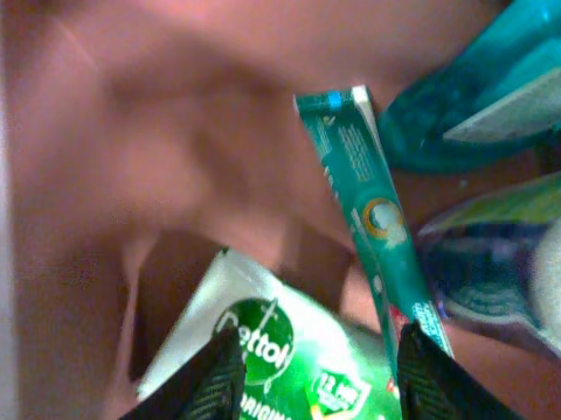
(1) Is the lateral offset of the green pack @ (x=316, y=361) from the gripper's approach axis at most 20 mm? Reply YES or NO.
Solution: NO
(2) I need the gripper to get away from the toothpaste tube @ (x=337, y=114). In the image, should it go down or up?
Solution: down
(3) Moving the gripper 50 mm ahead, are its fingertips left short of the toothpaste tube @ (x=337, y=114)? Reply YES or NO.
Solution: YES
